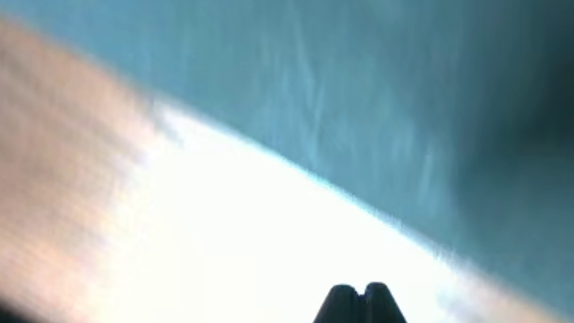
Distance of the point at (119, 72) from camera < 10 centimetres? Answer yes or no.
no
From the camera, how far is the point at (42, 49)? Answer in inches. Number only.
10.5
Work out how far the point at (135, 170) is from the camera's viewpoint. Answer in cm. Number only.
26.5
